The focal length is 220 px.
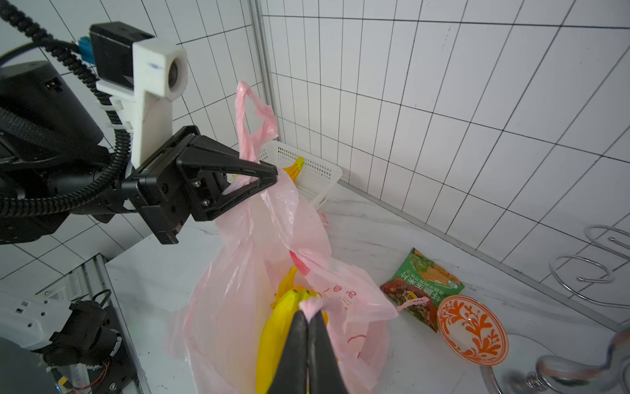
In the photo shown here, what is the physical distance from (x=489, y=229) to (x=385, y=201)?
0.280m

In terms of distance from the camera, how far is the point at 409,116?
56.0 centimetres

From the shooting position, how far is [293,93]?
2.669ft

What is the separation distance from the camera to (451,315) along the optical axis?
1.525ft

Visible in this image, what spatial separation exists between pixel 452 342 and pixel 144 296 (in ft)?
2.342

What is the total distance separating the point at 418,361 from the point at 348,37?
0.706m

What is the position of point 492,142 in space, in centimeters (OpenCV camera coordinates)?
(39.5, -10.7, 46.5)

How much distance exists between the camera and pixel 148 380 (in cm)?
44.3

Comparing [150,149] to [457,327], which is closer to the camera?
[150,149]

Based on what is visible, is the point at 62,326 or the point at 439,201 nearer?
the point at 62,326

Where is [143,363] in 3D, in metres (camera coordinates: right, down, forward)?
(-0.343, 0.327, 0.464)

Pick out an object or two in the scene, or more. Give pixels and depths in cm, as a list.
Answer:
- green snack packet [422, 286]: 50.1 cm
- small orange patterned dish [472, 331]: 44.7 cm

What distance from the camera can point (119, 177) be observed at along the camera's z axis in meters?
0.186

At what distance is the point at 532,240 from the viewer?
499 millimetres

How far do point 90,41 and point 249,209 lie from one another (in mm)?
158

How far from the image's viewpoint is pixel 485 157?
1.592ft

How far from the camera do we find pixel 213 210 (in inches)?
8.18

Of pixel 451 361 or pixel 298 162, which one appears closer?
pixel 451 361
